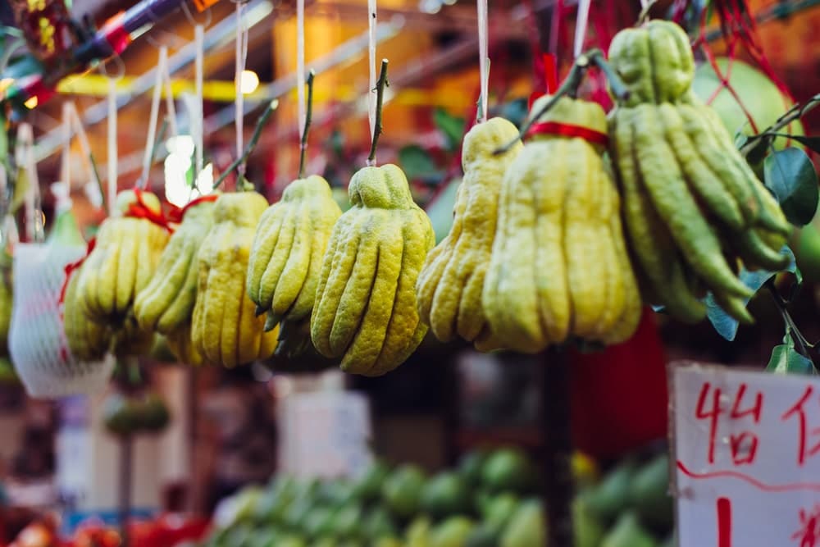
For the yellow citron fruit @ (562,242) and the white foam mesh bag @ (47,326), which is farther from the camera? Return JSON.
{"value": "white foam mesh bag"}
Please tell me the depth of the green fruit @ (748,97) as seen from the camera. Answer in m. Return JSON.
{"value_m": 1.316}
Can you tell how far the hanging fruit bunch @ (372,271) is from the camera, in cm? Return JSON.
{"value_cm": 104.2}
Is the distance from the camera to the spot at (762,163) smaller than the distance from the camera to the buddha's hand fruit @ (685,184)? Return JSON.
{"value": false}
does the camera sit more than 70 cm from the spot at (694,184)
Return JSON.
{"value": true}
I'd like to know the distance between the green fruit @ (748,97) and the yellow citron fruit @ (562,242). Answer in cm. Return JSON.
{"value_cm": 48.4}
